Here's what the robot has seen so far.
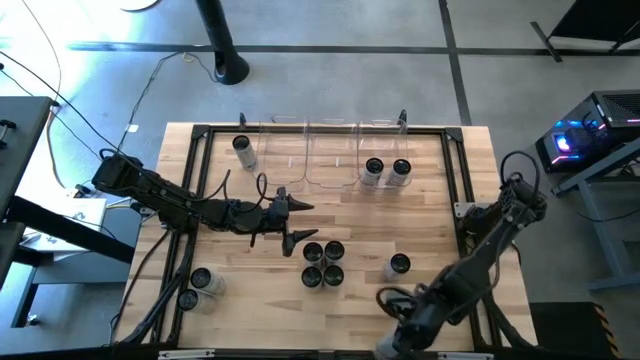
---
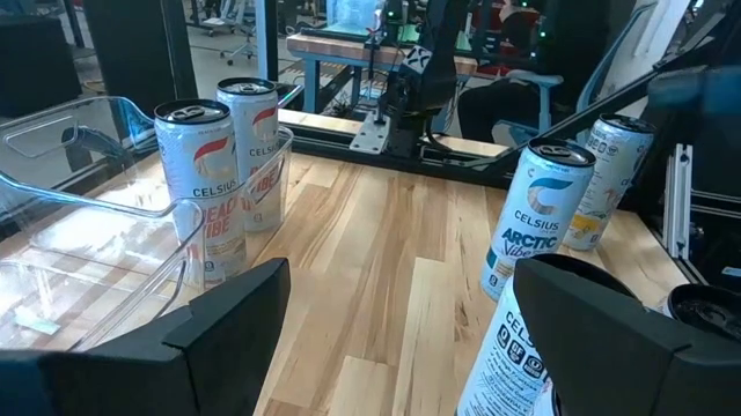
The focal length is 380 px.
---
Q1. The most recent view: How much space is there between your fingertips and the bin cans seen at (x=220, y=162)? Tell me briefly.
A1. The bin cans seen at (x=220, y=162) sits 24.0 cm from the gripper's fingertips.

